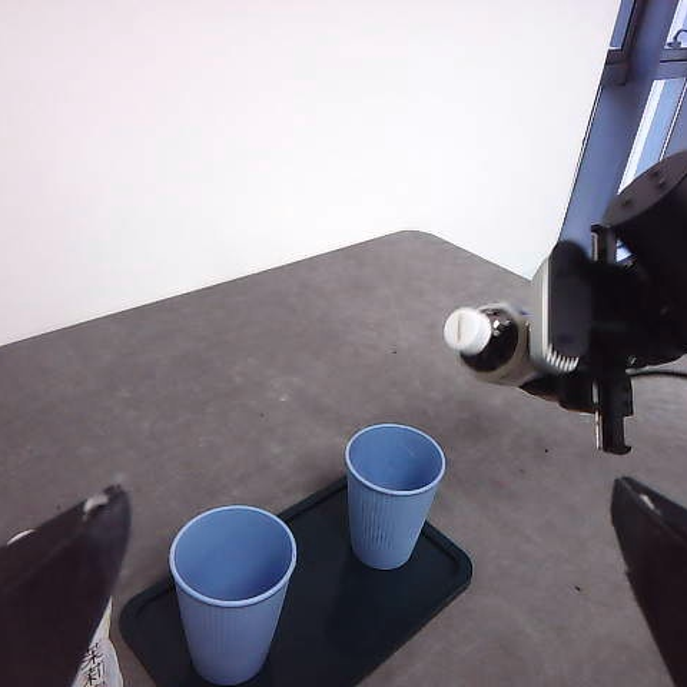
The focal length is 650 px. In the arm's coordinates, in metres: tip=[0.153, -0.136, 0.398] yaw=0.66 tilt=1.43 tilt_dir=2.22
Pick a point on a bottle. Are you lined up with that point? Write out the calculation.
Bottle: pixel (487, 335)
Where the gripper would land if lowered straight down: below the picture
Offset right in the picture ≈ 0.082 m
Offset up in the picture ≈ 0.280 m
Picture right, in the arm's axes = (cos(yaw), sin(yaw)) = (cos(0.66), sin(0.66)) = (0.790, 0.613)
Picture up, in the arm's axes = (-sin(yaw), cos(yaw)) = (-0.613, 0.790)
Move = offset right × picture right + offset up × picture up = 0.082 × (0.790, 0.613) + 0.280 × (-0.613, 0.790) = (-0.107, 0.271) m
Goal = tip + move = (0.153, -0.136) + (-0.107, 0.271) = (0.046, 0.135) m
Length of the move = √((-0.107)² + 0.271²) = 0.291 m
Lined up (within 0.02 m)? 0.291 ≥ 0.02, so no
